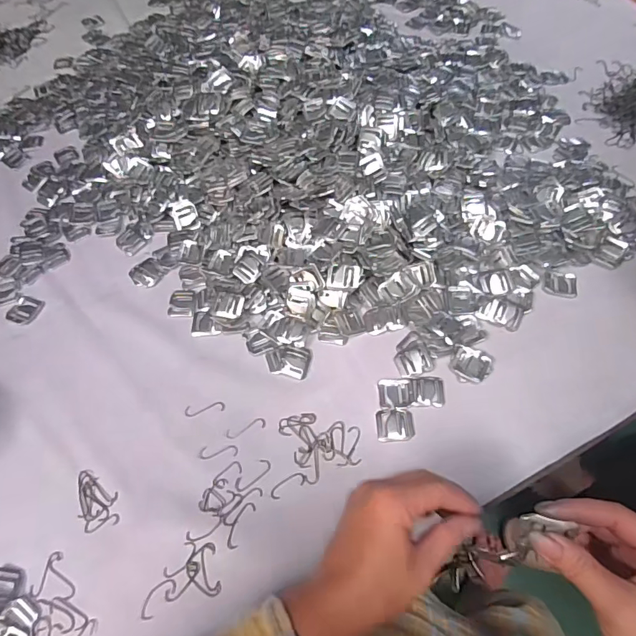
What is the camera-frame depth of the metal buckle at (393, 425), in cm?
44.6
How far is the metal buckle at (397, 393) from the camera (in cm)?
46.1
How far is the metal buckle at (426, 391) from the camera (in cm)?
46.0
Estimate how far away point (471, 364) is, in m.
0.463
